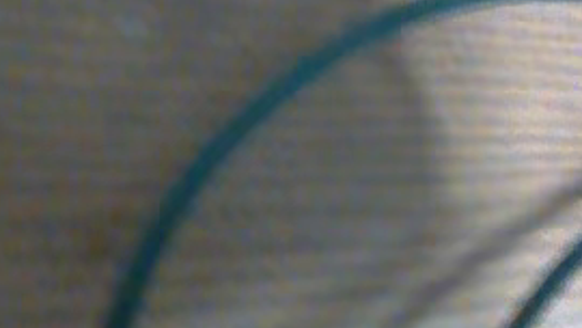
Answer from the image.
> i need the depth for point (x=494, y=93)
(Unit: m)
approx. 0.143 m
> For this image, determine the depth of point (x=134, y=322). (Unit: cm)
approx. 11.0 cm
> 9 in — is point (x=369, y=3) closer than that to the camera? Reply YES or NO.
YES
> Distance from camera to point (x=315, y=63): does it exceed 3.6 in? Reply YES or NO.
YES
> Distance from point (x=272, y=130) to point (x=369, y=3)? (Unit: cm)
approx. 3.1 cm
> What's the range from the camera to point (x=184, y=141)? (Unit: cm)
approx. 11.4 cm
